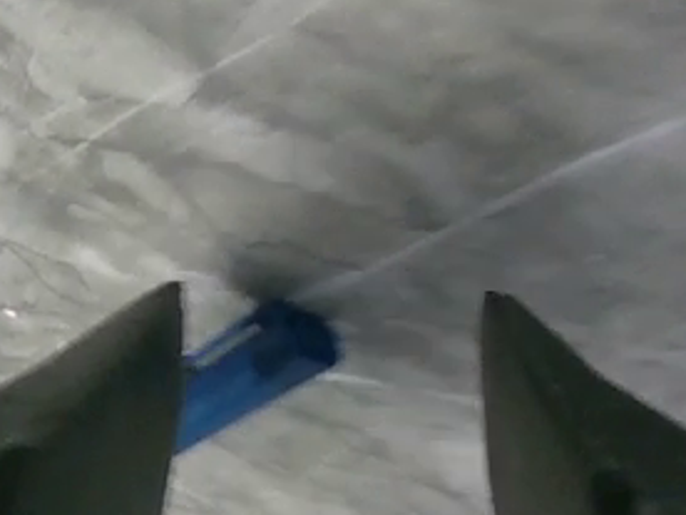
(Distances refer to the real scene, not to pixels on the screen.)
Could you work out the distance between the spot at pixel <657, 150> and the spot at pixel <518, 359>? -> 4.1 centimeters
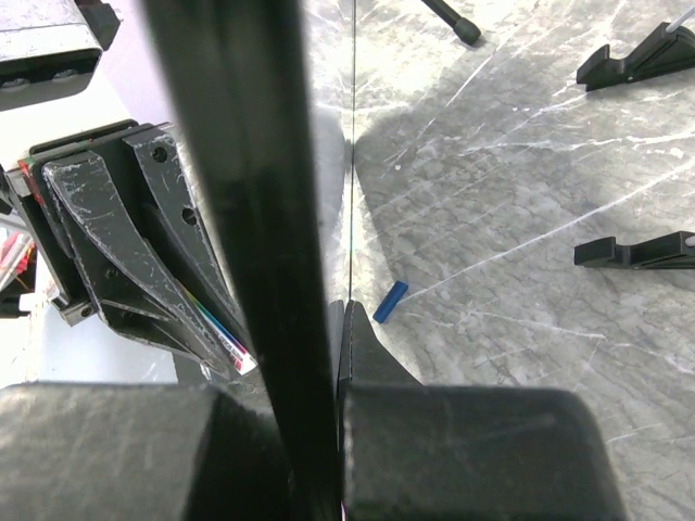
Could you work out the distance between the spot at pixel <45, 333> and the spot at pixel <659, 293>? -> 106.9 centimeters
